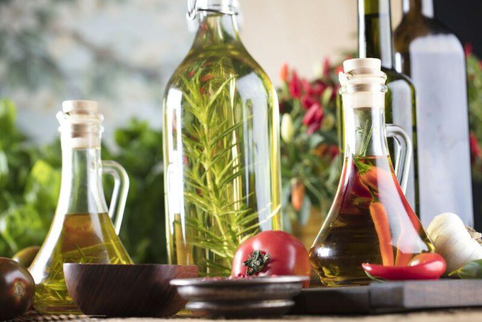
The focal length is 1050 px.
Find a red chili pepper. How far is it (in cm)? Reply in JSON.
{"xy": [411, 271], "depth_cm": 76.8}
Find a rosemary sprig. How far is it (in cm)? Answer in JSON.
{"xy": [215, 167], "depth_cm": 93.3}
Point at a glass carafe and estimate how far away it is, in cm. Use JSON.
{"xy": [367, 189], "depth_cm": 83.7}
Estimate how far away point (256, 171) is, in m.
0.94
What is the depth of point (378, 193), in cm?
82.9
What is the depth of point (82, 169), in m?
0.96
